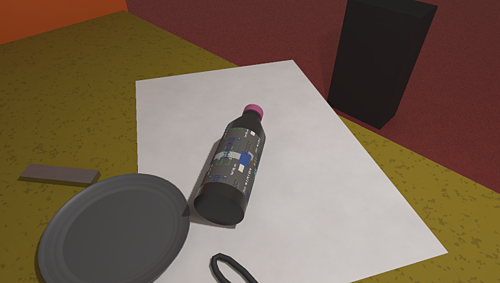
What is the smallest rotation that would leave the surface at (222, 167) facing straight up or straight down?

10 deg

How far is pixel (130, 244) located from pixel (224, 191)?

4.7 in

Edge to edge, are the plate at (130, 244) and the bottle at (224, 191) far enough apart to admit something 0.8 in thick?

No

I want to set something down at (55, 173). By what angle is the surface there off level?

0 deg

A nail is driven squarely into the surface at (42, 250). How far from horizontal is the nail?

57 deg

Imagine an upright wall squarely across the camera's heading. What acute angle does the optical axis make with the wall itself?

48 deg

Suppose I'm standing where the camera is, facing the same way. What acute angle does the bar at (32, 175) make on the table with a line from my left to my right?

7 deg

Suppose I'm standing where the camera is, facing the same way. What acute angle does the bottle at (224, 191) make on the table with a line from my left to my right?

77 deg

